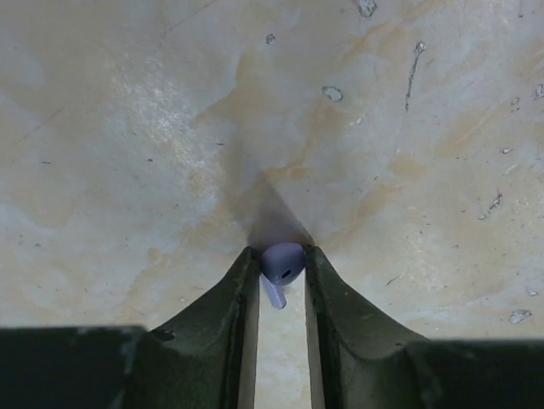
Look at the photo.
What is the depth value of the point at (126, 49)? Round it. approx. 11 cm
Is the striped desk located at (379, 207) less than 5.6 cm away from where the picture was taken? No striped desk in view, so I can't say.
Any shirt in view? no
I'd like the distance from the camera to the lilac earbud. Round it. approx. 14 cm
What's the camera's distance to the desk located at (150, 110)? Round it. approx. 12 cm
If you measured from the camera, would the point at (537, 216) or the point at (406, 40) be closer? the point at (406, 40)
